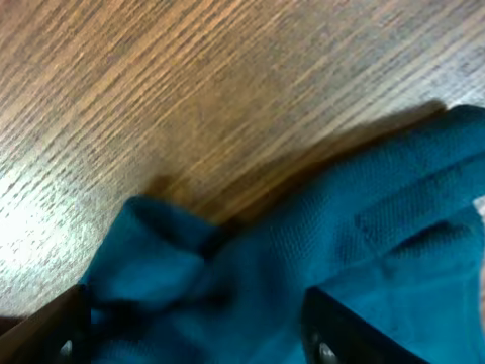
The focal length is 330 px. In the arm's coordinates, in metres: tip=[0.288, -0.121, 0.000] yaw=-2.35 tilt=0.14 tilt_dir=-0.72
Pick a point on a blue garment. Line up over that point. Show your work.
Blue garment: at (373, 238)
Going straight down, the gripper lands at: (200, 289)
Gap right in the image ≈ 0.049 m
Gap up in the image ≈ 0.019 m
Image right, in the arm's axes = (cos(yaw), sin(yaw)) = (cos(-2.35), sin(-2.35)) = (-0.703, -0.711)
Image up, in the arm's axes = (-sin(yaw), cos(yaw)) = (0.711, -0.703)
Move = gap right × image right + gap up × image up = 0.049 × (-0.703, -0.711) + 0.019 × (0.711, -0.703) = (-0.021, -0.048) m
Target = tip + move = (0.288, -0.121) + (-0.021, -0.048) = (0.267, -0.169) m
Distance to move = √((-0.021)² + (-0.048)²) = 0.052 m
Lined up before moving (within 0.02 m)? 0.052 ≥ 0.02, so no
